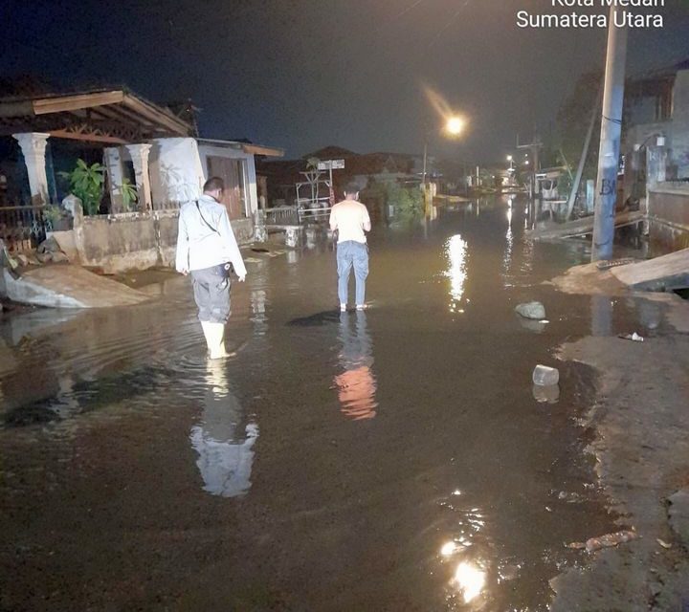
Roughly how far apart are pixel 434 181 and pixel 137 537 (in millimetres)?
62842

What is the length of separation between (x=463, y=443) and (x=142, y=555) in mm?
2338

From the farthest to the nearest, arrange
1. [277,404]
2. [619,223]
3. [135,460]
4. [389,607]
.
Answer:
[619,223], [277,404], [135,460], [389,607]

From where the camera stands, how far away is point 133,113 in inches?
616

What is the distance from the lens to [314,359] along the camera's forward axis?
23.0ft

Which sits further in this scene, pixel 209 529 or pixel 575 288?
pixel 575 288

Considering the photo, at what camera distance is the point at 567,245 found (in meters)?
18.5

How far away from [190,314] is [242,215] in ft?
49.6

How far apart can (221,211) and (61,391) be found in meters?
2.48

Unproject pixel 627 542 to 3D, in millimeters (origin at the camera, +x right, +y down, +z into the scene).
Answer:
(1439, 1206, 3164)

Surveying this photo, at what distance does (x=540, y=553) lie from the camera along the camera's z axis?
313cm

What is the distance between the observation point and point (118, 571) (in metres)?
3.13

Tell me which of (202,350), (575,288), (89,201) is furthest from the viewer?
(89,201)

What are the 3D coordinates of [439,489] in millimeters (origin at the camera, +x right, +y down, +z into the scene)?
(593, 1141, 3869)

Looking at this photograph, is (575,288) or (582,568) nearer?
(582,568)

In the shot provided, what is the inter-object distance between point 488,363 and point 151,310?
6.16 m

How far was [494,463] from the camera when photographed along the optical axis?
13.7 feet

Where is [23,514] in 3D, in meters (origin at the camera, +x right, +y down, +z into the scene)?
(-1.93, 1.26, 3.74)

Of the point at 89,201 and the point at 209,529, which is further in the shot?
the point at 89,201

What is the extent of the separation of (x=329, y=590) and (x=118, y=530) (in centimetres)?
136

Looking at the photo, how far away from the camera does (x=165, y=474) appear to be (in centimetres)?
423

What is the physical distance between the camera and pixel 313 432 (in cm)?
487

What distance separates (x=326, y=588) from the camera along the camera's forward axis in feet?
9.66
